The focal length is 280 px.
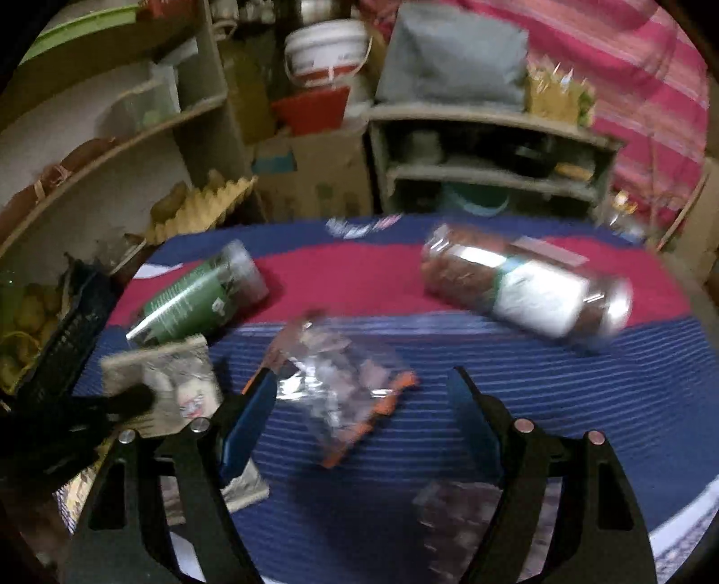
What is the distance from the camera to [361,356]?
164 mm

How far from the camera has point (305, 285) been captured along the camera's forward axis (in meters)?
0.239

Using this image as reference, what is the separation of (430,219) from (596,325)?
18.9 centimetres

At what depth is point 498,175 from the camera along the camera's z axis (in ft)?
2.345

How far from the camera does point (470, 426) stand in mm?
83

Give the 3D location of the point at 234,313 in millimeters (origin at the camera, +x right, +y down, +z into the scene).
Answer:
(-105, 16, 215)

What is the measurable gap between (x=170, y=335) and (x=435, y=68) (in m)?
0.885

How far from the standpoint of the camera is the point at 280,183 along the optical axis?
0.730 m

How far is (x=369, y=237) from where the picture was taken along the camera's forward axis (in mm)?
263

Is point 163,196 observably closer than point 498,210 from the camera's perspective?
Yes

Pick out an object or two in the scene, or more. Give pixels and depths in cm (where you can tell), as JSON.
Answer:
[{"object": "dark crate", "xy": [63, 351]}, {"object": "wrapper", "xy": [171, 373], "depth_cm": 15.6}, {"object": "blister pack", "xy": [463, 508], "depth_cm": 10.0}, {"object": "cardboard box", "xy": [315, 175], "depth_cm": 69.0}, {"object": "white label", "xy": [526, 288], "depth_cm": 15.1}, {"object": "green-labelled jar", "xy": [198, 297], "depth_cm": 19.0}]

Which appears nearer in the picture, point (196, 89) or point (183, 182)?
point (196, 89)

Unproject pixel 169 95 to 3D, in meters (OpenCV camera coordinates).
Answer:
(-0.470, -0.491, 0.420)

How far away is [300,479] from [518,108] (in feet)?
2.987

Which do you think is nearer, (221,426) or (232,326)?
(221,426)

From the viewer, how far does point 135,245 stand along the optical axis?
44.2cm

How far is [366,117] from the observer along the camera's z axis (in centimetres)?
69.3

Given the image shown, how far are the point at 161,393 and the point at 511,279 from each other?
0.813 ft
